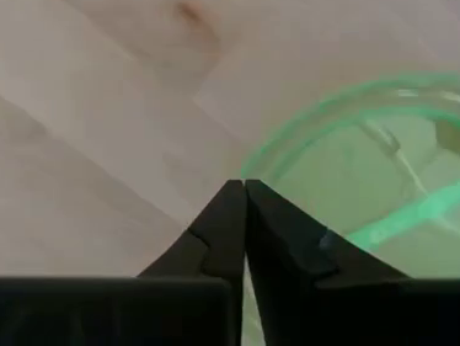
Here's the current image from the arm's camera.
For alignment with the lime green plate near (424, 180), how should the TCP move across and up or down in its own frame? 8.9 centimeters to the right and 3.0 centimeters down
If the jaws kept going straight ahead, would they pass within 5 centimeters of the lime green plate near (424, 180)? no
